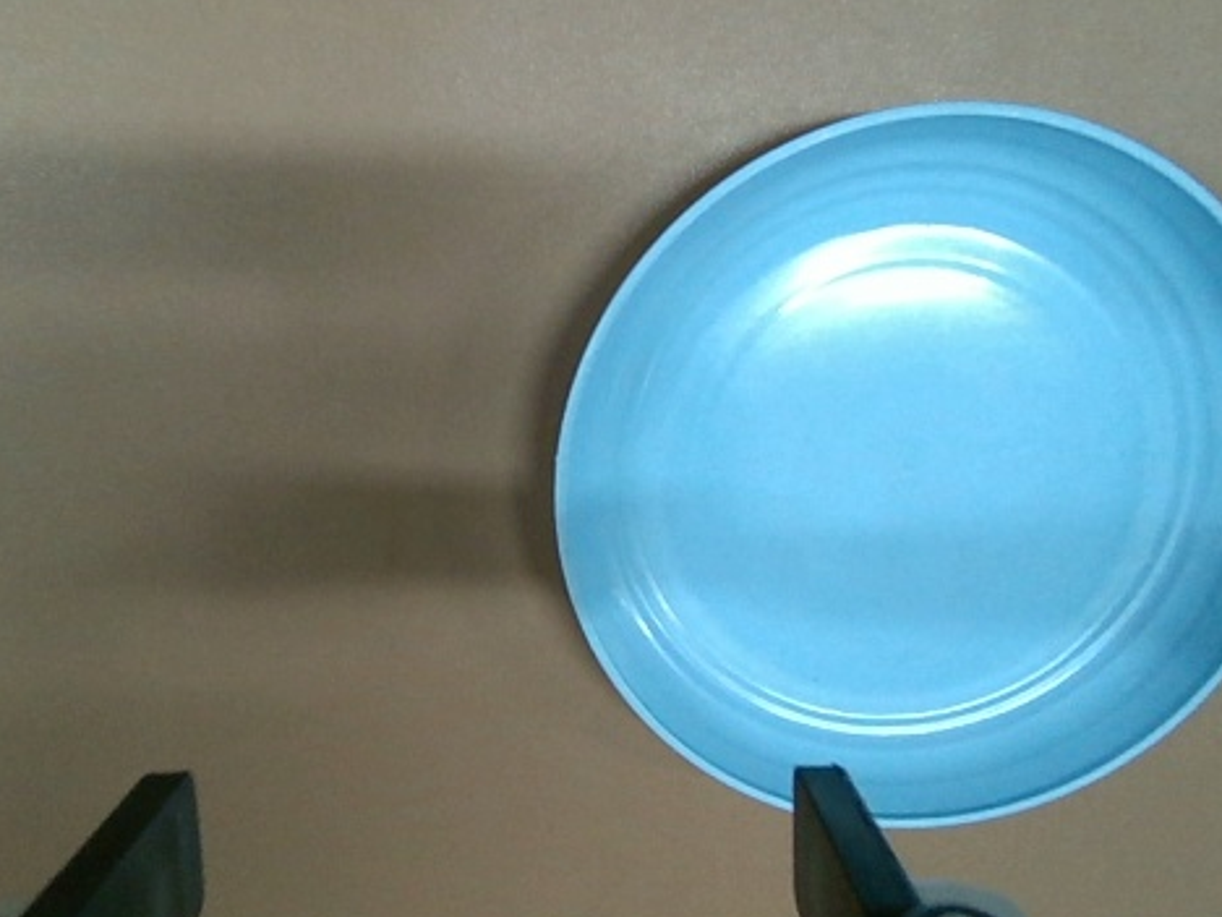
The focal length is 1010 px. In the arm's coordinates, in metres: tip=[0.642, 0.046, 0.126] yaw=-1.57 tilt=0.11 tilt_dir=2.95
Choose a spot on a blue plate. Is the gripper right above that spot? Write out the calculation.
Blue plate: at (933, 489)
Spot straight below the gripper: (531, 522)
Offset right in the picture ≈ 0.114 m
Offset up in the picture ≈ 0.010 m
Picture right, in the arm's axes = (cos(yaw), sin(yaw)) = (cos(-1.57), sin(-1.57)) = (0.001, -1.000)
Picture up, in the arm's axes = (-sin(yaw), cos(yaw)) = (1.000, 0.001)
Move = offset right × picture right + offset up × picture up = 0.114 × (0.001, -1.000) + 0.010 × (1.000, 0.001) = (0.010, -0.114) m
New position = tip + move = (0.642, 0.046) + (0.010, -0.114) = (0.652, -0.068) m
Distance to move = √(0.010² + (-0.114)²) = 0.114 m
Lined up (within 0.02 m)? 0.114 ≥ 0.02, so no
